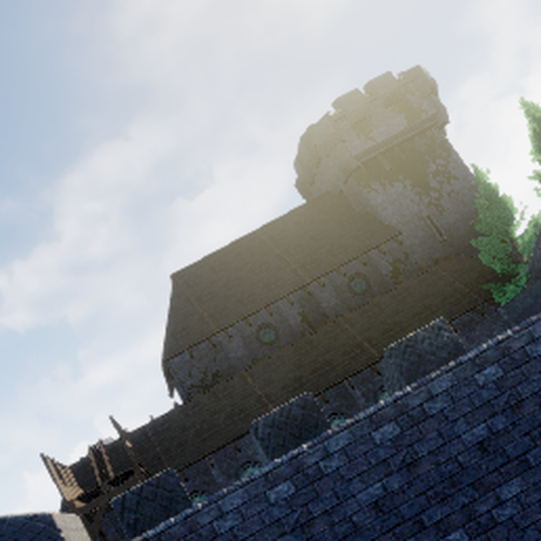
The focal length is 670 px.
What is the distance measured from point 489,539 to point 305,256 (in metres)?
33.1

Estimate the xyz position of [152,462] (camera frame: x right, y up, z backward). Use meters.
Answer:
(-5.99, -9.64, -32.18)

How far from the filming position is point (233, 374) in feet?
122

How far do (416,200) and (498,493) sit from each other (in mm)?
34911

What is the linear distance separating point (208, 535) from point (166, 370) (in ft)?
95.6

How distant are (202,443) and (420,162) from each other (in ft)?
70.8

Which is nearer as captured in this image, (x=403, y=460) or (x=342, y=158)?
(x=403, y=460)

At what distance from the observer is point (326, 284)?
130 feet

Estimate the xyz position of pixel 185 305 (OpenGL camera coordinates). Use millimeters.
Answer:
(-5196, -2173, -39820)

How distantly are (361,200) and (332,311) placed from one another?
7.74 metres

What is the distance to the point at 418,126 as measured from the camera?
142ft

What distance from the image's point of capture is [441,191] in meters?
42.5

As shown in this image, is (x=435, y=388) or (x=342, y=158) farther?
(x=342, y=158)

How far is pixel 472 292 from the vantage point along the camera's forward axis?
36917mm

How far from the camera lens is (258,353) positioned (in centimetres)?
3779

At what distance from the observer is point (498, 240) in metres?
33.9

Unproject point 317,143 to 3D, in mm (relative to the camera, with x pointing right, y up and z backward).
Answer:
(2427, 7123, -42695)

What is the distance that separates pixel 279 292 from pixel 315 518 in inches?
1222

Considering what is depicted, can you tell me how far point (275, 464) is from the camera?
812 cm

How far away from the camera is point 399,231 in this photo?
40687 mm

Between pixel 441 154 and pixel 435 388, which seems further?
pixel 441 154
